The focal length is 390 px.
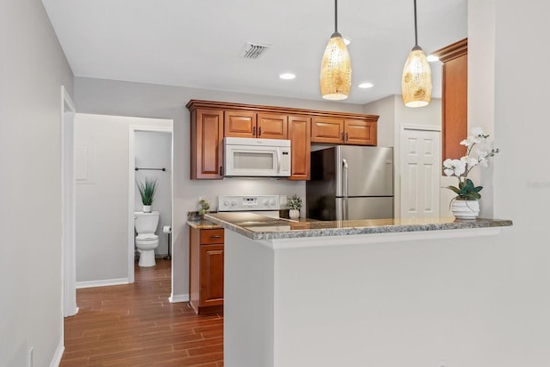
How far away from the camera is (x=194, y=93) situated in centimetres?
442

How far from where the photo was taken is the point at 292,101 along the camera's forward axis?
4863 mm

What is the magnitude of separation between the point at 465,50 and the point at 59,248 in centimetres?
316

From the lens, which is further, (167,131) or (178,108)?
(167,131)

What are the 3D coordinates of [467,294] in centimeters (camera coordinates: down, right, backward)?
(59, 103, -207)

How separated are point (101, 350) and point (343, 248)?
2.34m

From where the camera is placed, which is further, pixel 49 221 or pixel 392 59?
pixel 392 59

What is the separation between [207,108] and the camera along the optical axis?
4206 millimetres

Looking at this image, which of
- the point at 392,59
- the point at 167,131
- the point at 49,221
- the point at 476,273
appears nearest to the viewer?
the point at 476,273

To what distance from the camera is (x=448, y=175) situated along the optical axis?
2.20 meters

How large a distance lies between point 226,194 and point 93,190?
189 cm

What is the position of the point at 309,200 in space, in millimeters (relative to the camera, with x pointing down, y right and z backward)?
(218, 429, -4878)

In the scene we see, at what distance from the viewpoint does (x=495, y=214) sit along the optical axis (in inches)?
86.4

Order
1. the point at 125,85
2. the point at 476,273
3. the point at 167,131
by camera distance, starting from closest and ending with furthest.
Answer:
the point at 476,273 → the point at 125,85 → the point at 167,131

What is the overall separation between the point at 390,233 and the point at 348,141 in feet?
10.5

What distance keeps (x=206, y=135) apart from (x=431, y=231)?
285cm

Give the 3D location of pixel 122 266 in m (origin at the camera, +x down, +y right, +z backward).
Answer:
(1.11, -2.04, -5.19)

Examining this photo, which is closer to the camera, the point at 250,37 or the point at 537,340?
the point at 537,340

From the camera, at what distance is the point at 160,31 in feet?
9.23

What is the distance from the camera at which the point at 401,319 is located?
192cm

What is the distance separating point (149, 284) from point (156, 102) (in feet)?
7.81

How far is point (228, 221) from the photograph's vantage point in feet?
6.51

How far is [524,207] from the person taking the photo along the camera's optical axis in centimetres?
228
